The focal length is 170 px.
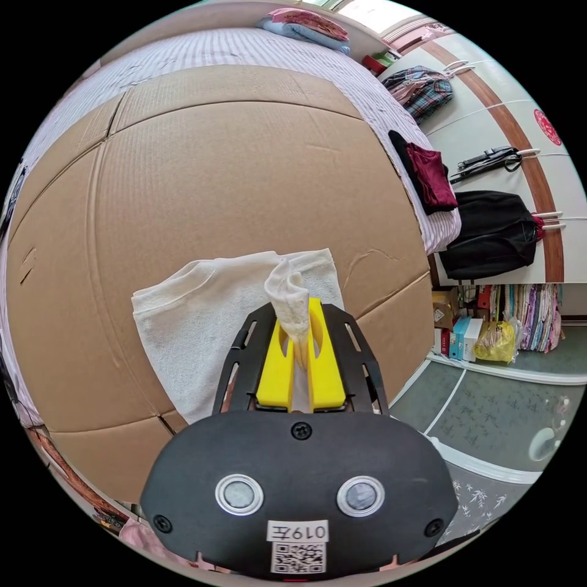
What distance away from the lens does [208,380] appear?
21.4cm

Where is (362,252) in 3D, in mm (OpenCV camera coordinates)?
(141, -92, 335)

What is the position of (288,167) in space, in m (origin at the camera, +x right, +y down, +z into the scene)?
(-0.012, -0.245, 0.271)

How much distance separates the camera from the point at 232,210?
0.235 metres

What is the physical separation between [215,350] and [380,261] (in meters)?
0.369

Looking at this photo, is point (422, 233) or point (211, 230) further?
point (422, 233)

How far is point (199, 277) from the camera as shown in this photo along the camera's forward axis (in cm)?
20.6

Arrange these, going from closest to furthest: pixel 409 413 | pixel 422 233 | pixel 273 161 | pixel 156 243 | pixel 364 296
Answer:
pixel 156 243
pixel 273 161
pixel 364 296
pixel 422 233
pixel 409 413

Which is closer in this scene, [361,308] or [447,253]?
[361,308]

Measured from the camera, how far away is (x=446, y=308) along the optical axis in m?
1.459

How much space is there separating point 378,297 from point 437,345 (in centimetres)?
218.3

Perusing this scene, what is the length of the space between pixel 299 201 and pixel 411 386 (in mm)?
2221

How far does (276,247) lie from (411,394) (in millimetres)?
2139

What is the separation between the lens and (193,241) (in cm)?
21.4

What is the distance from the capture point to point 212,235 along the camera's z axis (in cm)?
22.5

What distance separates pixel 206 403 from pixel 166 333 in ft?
0.395

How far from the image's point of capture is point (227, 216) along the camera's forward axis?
233 mm

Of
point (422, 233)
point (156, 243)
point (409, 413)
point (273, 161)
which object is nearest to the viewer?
point (156, 243)

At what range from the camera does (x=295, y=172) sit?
277 millimetres

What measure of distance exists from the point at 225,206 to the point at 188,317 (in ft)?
0.562

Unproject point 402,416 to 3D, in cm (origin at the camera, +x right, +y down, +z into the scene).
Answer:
(108.0, 120.1, 127.6)

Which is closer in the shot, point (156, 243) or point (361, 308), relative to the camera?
point (156, 243)

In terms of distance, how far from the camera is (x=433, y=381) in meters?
1.452
